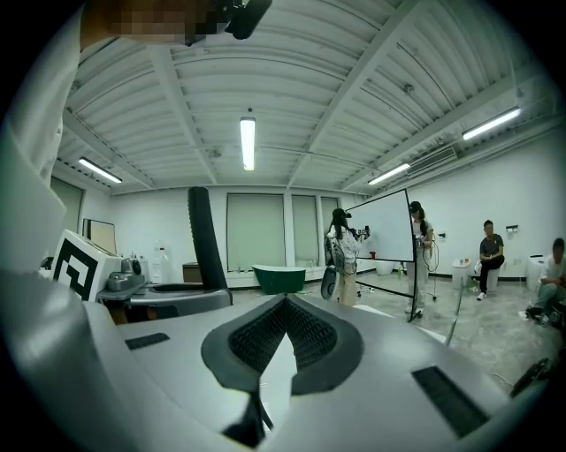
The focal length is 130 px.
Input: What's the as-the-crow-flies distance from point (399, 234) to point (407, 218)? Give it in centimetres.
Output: ~41.9 centimetres
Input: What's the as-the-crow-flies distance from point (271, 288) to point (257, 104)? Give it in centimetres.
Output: ~527.7 centimetres
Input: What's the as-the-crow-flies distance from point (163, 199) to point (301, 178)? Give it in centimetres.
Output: ~665.5 centimetres
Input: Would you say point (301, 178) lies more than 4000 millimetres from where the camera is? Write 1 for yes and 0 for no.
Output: 1
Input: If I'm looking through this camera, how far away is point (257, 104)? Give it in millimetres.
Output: ~2672 millimetres
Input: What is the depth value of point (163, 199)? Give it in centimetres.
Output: ~505.9 centimetres
